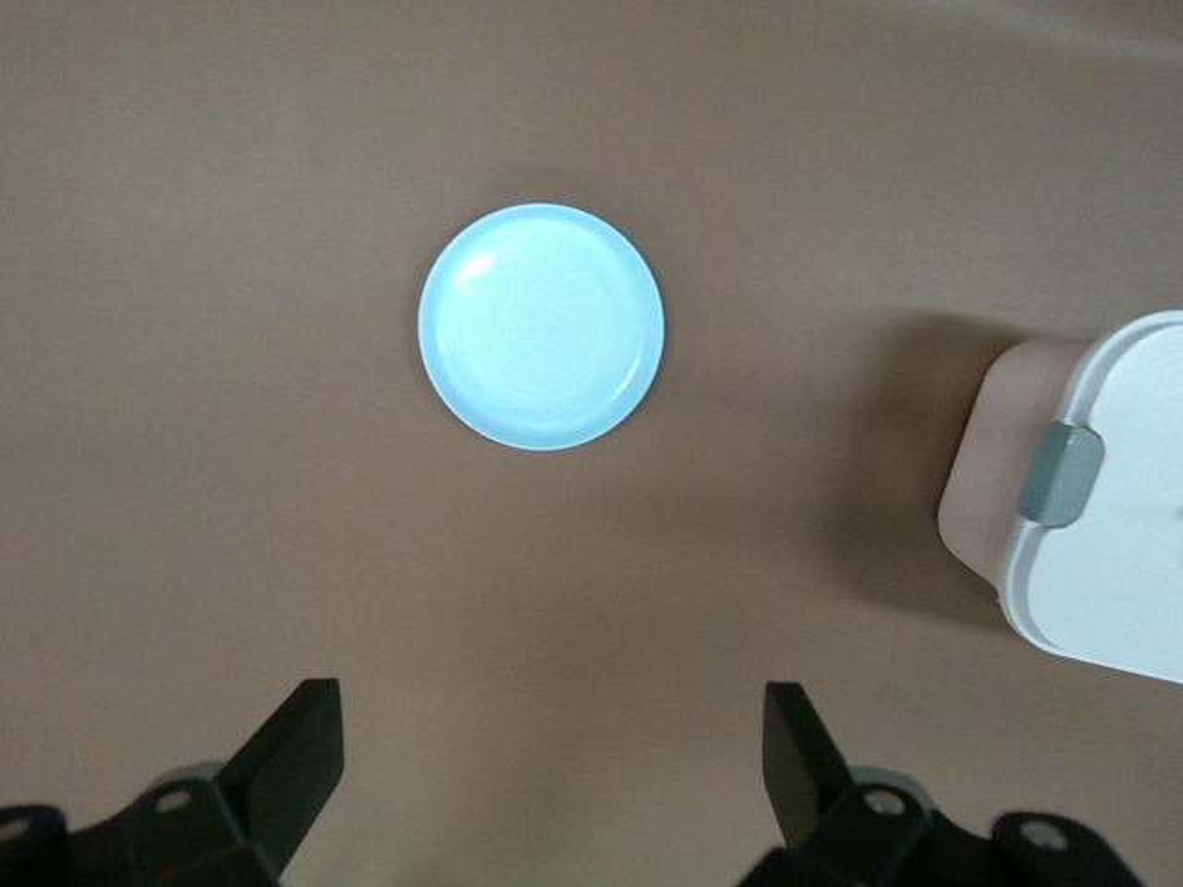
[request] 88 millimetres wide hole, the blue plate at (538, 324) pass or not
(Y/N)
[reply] N
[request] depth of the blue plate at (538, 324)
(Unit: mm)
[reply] about 557 millimetres
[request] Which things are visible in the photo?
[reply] A light blue plate, a pale pink container with a white lid and a grey clip, and two black gripper fingers are visible on a brown surface.
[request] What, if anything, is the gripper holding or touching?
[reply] The gripper is not holding or touching any object.
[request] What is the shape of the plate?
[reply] Round and shallow
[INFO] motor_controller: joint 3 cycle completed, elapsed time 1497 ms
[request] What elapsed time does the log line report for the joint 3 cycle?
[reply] The log line reports an elapsed time of 1497 ms.
